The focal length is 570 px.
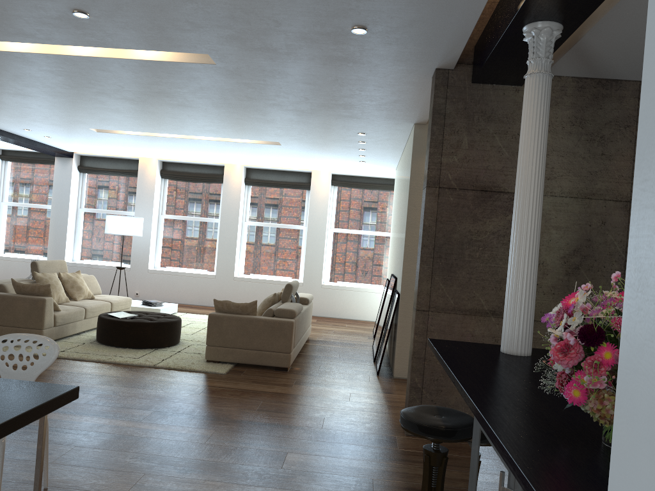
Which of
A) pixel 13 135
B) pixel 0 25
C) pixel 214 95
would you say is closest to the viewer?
pixel 0 25

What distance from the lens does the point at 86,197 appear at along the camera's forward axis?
490 inches

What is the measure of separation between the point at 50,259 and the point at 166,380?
7767 mm

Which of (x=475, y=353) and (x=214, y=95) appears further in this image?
(x=214, y=95)

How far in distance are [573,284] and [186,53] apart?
12.5 feet

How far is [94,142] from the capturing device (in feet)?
33.9

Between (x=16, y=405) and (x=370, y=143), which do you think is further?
(x=370, y=143)

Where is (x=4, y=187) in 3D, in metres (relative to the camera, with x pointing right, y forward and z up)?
(-7.16, 12.56, 1.30)

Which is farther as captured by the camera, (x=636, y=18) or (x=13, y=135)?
(x=13, y=135)

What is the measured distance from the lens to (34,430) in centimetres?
404

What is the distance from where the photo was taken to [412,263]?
21.8ft

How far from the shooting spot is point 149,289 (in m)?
12.0

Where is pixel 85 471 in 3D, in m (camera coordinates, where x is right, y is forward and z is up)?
(-1.47, 3.44, -1.37)

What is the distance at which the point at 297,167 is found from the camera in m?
11.4

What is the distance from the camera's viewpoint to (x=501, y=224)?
457cm

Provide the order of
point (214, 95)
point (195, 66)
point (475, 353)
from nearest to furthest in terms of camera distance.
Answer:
1. point (475, 353)
2. point (195, 66)
3. point (214, 95)

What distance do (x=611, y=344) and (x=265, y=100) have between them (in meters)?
5.06

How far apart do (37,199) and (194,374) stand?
27.9ft

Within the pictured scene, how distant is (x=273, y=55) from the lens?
15.2 ft

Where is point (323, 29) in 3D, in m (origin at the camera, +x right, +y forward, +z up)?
(-0.02, 3.97, 1.52)

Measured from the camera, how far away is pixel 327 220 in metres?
11.9

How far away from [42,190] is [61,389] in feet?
37.1

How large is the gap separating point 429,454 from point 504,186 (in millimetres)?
2514
